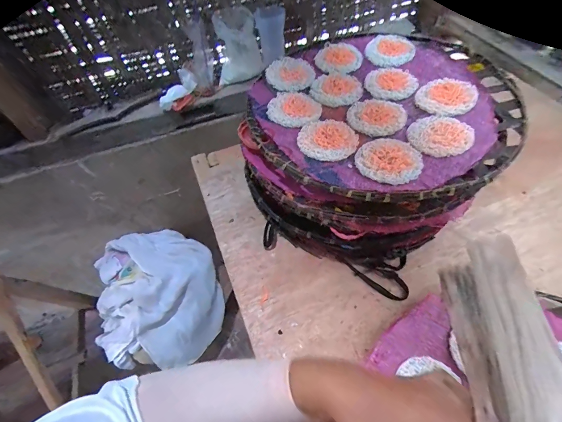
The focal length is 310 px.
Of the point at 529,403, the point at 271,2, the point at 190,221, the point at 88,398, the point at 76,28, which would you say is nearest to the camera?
the point at 529,403

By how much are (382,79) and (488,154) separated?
200mm

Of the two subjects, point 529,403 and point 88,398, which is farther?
point 88,398

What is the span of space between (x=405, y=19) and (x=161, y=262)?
3.788ft

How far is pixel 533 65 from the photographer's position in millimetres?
782

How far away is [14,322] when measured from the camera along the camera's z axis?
1.330 metres

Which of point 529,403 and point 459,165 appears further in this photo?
point 459,165

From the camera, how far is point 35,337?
1366 mm

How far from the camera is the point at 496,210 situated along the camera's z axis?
1.629 feet

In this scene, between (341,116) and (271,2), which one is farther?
(271,2)

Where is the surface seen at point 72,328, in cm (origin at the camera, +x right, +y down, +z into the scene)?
(-93.7, 52.6, 139.3)

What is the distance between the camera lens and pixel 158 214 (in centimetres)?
116.4

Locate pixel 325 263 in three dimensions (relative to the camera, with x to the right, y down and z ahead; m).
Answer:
(0.066, 0.079, 0.466)

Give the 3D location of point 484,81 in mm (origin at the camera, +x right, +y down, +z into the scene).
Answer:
(300, -192, 459)

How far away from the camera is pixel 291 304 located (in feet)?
1.414

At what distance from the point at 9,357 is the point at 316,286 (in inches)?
64.04

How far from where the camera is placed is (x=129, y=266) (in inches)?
43.42

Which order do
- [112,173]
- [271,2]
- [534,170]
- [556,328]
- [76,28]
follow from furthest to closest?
[112,173] > [271,2] > [76,28] > [534,170] > [556,328]

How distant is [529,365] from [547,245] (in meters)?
0.417

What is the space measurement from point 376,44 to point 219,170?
0.356 meters

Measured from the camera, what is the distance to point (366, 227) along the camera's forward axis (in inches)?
15.69

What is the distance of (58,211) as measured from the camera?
1.031m

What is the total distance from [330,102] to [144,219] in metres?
0.911
